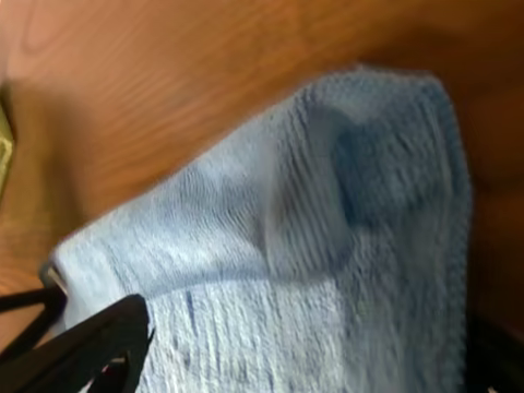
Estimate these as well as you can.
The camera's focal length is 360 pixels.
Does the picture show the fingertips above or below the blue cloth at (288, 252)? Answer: below
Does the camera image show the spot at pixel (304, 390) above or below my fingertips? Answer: below
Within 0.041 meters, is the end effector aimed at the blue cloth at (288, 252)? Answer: yes
